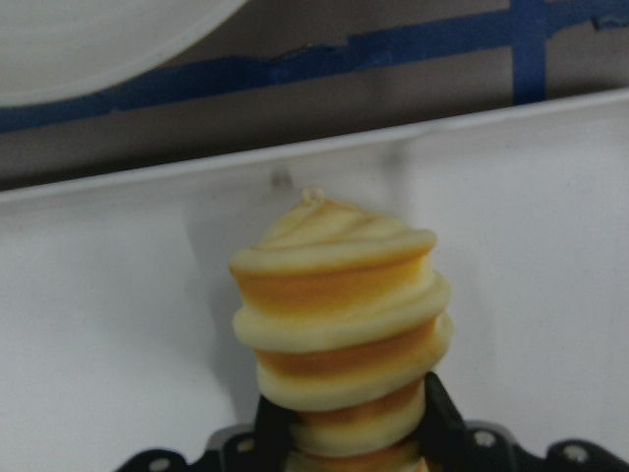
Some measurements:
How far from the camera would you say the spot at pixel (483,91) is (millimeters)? around 136 mm
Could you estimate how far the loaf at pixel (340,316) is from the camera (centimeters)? around 11.4 cm
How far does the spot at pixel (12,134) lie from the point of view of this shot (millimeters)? around 137 mm
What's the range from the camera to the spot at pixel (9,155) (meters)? around 0.140 m
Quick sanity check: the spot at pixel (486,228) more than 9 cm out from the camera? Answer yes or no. yes
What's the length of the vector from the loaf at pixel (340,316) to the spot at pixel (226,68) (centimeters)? around 7.8 cm
